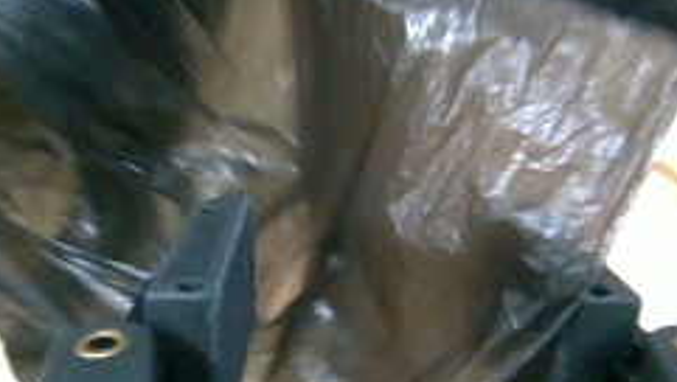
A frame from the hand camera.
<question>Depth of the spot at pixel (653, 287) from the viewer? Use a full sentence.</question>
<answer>Relative to the camera, the spot at pixel (653, 287) sits at a depth of 0.203 meters.</answer>
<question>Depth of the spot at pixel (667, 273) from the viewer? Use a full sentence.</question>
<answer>Relative to the camera, the spot at pixel (667, 273) sits at a depth of 0.206 meters.</answer>
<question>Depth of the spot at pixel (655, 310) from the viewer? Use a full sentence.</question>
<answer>Relative to the camera, the spot at pixel (655, 310) sits at a depth of 0.200 meters.</answer>
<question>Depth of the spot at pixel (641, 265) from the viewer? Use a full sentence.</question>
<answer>Relative to the camera, the spot at pixel (641, 265) sits at a depth of 0.207 meters.</answer>
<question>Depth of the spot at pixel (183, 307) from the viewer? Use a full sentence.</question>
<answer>Relative to the camera, the spot at pixel (183, 307) sits at a depth of 0.069 meters.</answer>
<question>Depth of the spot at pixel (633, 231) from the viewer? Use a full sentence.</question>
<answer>Relative to the camera, the spot at pixel (633, 231) sits at a depth of 0.213 meters.</answer>
